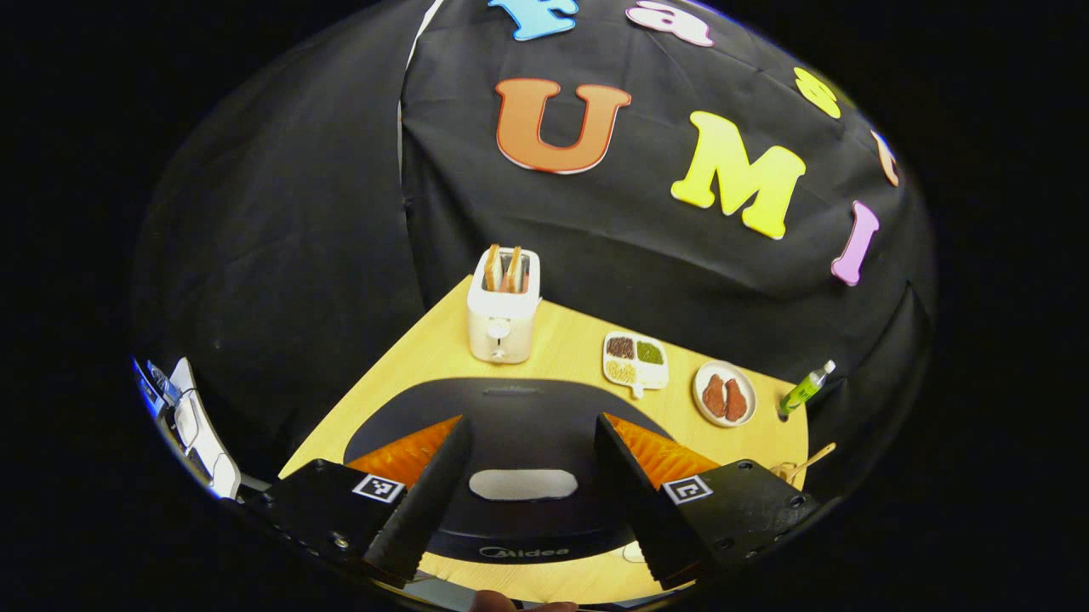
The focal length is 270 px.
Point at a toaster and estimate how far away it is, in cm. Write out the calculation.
Position in the image: (500, 311)
Opposite edges: (468, 307), (538, 305)
Span in pixels = sqrt((538 - 468)^2 + (307 - 305)^2) = 70 px
Physical span ≈ 10.6 cm
Distance = focal length * physical span / span in pixels = 270 * 10.6 / 70 = 40.9 cm
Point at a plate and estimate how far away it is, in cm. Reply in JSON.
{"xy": [724, 368], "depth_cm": 52.1}
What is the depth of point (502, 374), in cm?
47.4
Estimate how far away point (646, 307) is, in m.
0.709
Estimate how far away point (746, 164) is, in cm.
39.5
